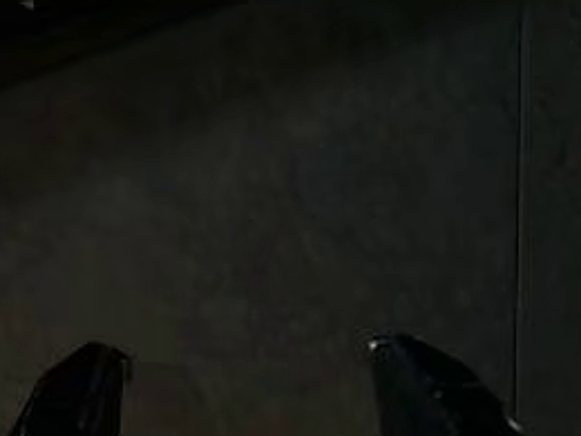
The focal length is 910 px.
Is the spot at x=141, y=99 further away from the camera than the spot at x=213, y=251? Reply YES or NO. NO
Is the spot at x=494, y=43 further away from the camera than the spot at x=164, y=81? Reply YES or NO. YES
What is the distance between the spot at x=177, y=287 and the spot at x=309, y=218, measured point to point in m? 0.059
